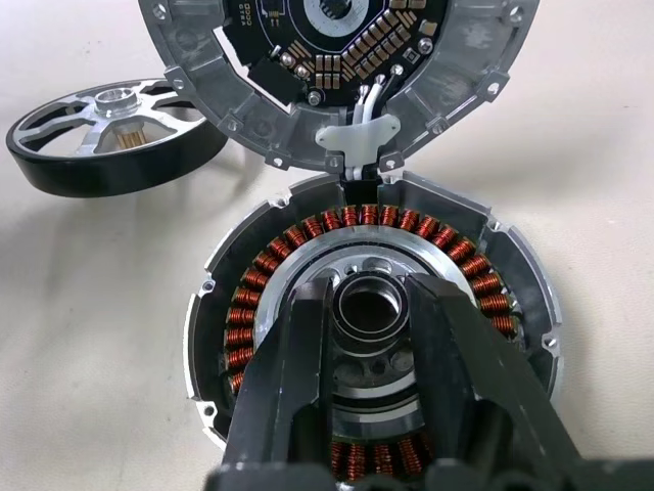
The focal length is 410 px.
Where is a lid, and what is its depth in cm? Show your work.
Location: (332, 86)
Endpoints: (176, 88), (503, 88)
Span in the image = 503 - 176 = 327 px
Actual span: about 8.1 cm
Distance from the camera = focal length * actual span / span in the image = 410 * 8.1 / 327 = 10.2 cm
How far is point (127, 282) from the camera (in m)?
0.14
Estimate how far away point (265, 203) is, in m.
0.12
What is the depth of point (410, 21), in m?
0.10
